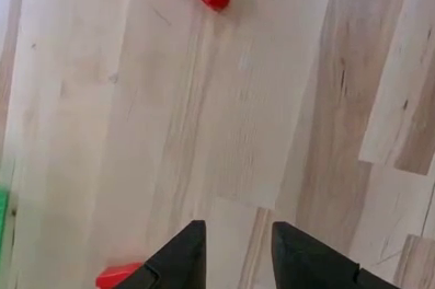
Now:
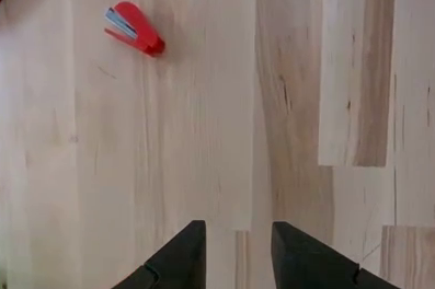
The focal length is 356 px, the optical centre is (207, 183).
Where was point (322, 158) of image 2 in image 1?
[364, 153]
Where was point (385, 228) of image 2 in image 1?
[409, 237]
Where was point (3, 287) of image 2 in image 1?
[13, 213]
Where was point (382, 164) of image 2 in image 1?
[424, 173]
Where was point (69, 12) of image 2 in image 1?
out of view
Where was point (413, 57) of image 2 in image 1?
out of view
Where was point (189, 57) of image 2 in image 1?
[251, 18]
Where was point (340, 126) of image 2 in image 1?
[391, 124]
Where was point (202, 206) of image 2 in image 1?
[229, 176]
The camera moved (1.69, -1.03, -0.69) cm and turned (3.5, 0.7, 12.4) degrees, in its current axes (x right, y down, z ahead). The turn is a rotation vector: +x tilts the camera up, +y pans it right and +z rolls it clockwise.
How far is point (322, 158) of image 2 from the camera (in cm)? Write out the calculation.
Same point in image 1: (364, 153)
Lens distortion: small
With the camera's turn undone = (364, 153) rotated by (-3.5, -0.7, -12.4) degrees = (350, 143)
Shift in x = 350 - 322 = 28 px
Pixels from centre = 350 - 207 = 143 px
Depth = (focal length * move right - pixels from centre * move ahead) / shift = (356 * 1.69 - 143 * (-0.69)) / 28 = (601.64 - (-98.67)) / 28 = 700.31 / 28 = 25.0 cm
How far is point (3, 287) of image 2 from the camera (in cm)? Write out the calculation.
Same point in image 1: (13, 213)
Lens distortion: small
With the camera's turn undone = (13, 213) rotated by (-3.5, -0.7, -12.4) degrees = (19, 277)
Shift in x = 19 - 3 = 16 px
Pixels from centre = 19 - 207 = -188 px
Depth = (focal length * move right - pixels from centre * move ahead) / shift = (356 * 1.69 - (-188) * (-0.69)) / 16 = (601.64 - 129.72) / 16 = 471.92 / 16 = 29.5 cm
